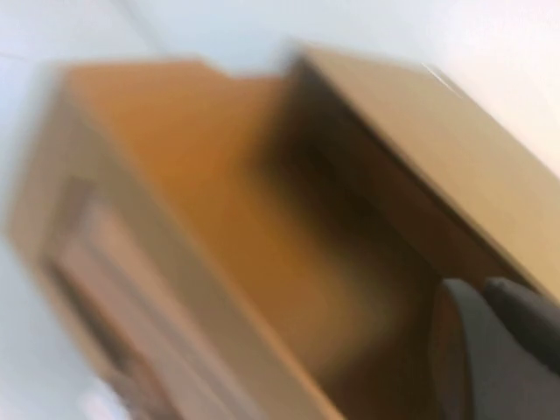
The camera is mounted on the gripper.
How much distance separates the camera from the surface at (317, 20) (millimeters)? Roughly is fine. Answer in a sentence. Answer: By my estimate, the surface at (317, 20) is 555 mm from the camera.
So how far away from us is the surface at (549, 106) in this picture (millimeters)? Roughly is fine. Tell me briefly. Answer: The surface at (549, 106) sits 524 mm from the camera.
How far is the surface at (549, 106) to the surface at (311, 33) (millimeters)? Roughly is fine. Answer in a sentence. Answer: The vector from the surface at (549, 106) to the surface at (311, 33) has a length of 249 mm.
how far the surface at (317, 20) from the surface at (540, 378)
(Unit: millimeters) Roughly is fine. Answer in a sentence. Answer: The segment joining the surface at (317, 20) and the surface at (540, 378) has a length of 532 mm.
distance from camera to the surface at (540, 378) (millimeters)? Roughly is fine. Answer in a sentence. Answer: Relative to the camera, the surface at (540, 378) sits at a depth of 74 mm.
